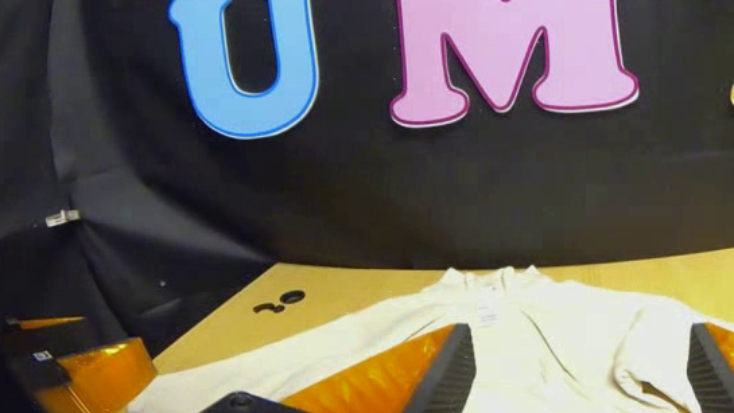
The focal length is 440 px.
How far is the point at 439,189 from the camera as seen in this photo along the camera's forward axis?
697mm

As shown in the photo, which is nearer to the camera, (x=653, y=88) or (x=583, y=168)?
(x=653, y=88)

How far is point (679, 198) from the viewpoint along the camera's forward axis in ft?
1.83

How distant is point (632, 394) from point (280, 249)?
2.379 ft

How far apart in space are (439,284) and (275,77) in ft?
1.57

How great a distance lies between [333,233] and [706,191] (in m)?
0.68

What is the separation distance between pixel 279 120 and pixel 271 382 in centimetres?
45.5

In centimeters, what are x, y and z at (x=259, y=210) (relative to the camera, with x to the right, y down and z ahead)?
(-22.6, 1.6, 87.8)

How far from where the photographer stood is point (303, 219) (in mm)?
854

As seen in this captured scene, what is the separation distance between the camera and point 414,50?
572 mm

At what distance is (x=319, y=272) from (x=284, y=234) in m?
0.11

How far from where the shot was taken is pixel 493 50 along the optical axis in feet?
1.75

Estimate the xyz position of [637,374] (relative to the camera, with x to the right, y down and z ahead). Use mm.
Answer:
(266, 226, 378)

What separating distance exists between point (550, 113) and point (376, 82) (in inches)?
10.43

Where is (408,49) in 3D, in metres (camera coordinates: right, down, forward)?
(0.047, -0.247, 0.574)

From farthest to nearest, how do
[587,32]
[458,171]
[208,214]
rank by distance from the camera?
[208,214] → [458,171] → [587,32]

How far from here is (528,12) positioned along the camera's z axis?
19.40 inches

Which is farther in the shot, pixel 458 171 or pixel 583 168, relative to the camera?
pixel 458 171

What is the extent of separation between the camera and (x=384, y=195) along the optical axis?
2.438 ft

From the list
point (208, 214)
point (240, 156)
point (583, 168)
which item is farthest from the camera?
point (208, 214)

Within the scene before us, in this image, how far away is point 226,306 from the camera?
0.83m

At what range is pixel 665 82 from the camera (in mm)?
476
